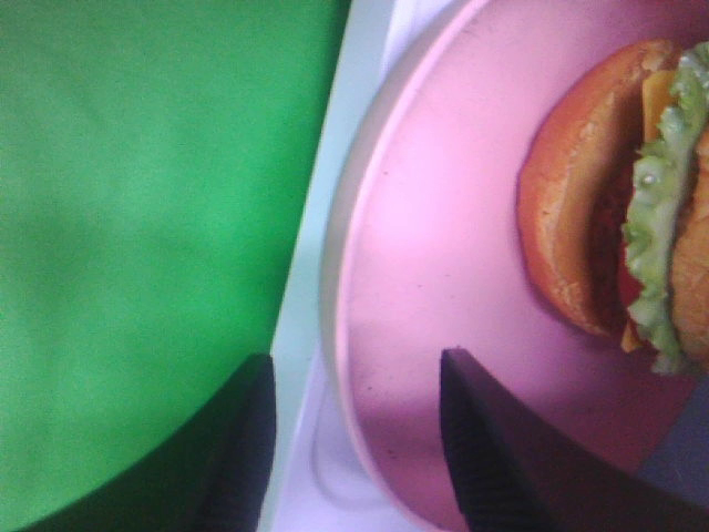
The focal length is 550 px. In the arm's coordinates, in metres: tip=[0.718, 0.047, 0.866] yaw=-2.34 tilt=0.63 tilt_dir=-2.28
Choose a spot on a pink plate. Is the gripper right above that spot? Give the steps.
Pink plate: at (517, 44)
Spot straight below the gripper: (192, 265)
Offset right in the picture: about 0.086 m
Offset up in the picture: about 0.072 m
Picture right, in the arm's axes = (cos(yaw), sin(yaw)) = (cos(-2.34), sin(-2.34)) = (-0.696, -0.718)
Picture up, in the arm's axes = (-sin(yaw), cos(yaw)) = (0.718, -0.696)
Move = offset right * picture right + offset up * picture up = 0.086 * (-0.696, -0.718) + 0.072 * (0.718, -0.696) = (-0.008, -0.112) m
Target = tip + move = (0.718, 0.047) + (-0.008, -0.112) = (0.710, -0.065) m
Length of the move = sqrt((-0.008)^2 + (-0.112)^2) = 0.112 m
Lined up (within 0.02 m)? 0.112 >= 0.02, so no
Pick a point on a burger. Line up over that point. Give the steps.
Burger: at (614, 196)
Spot straight below the gripper: (192, 265)
Offset right in the picture: about 0.118 m
Offset up in the picture: about 0.025 m
Picture right, in the arm's axes = (cos(yaw), sin(yaw)) = (cos(-2.34), sin(-2.34)) = (-0.696, -0.718)
Picture up, in the arm's axes = (-sin(yaw), cos(yaw)) = (0.718, -0.696)
Move = offset right * picture right + offset up * picture up = 0.118 * (-0.696, -0.718) + 0.025 * (0.718, -0.696) = (-0.064, -0.102) m
Target = tip + move = (0.718, 0.047) + (-0.064, -0.102) = (0.654, -0.055) m
Length of the move = sqrt((-0.064)^2 + (-0.102)^2) = 0.120 m
Lined up before the move (within 0.02 m)? 0.120 >= 0.02, so no
